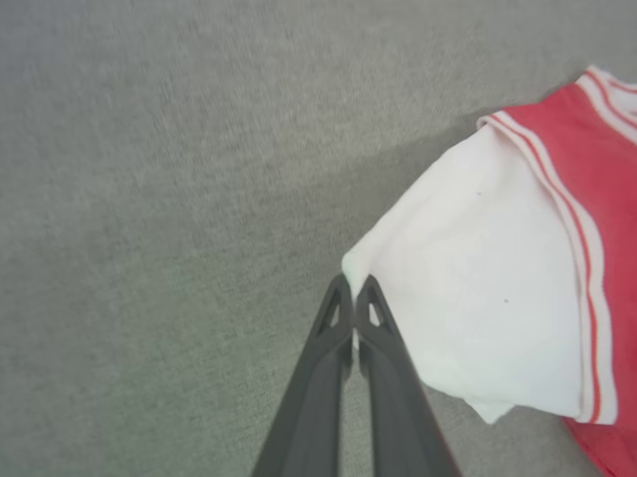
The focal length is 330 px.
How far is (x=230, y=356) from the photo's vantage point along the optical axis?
0.159 meters

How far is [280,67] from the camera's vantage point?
0.573 feet

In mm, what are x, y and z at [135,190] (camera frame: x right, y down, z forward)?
(-85, -23, 162)

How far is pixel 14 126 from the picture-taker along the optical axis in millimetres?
161

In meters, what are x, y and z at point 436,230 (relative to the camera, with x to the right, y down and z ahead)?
(0.054, -0.004, 0.144)

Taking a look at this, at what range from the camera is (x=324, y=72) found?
0.176 m

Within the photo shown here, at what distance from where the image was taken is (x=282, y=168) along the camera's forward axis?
0.550ft

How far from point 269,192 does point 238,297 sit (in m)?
0.053

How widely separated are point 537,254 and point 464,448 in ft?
0.362

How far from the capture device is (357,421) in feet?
0.524

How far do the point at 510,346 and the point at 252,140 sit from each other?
0.163 metres

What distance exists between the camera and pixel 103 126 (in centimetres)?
16.4

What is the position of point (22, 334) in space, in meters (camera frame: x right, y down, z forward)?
(-0.129, 0.042, 0.154)

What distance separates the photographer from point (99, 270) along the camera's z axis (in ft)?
0.517

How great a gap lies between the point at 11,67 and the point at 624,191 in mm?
335

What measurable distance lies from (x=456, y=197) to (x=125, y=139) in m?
0.159

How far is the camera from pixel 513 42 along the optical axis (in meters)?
0.190

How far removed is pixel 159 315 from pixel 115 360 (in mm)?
27
